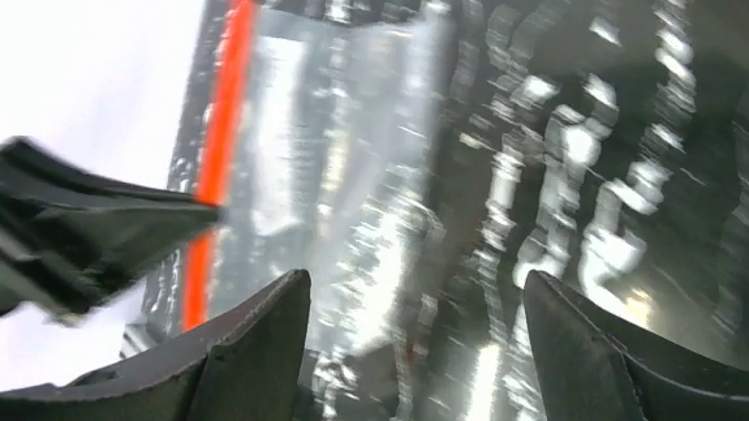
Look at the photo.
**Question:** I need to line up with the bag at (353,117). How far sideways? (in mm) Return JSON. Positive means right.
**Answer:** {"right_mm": -55}

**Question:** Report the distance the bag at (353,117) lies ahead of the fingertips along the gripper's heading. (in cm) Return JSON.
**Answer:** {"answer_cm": 25.8}

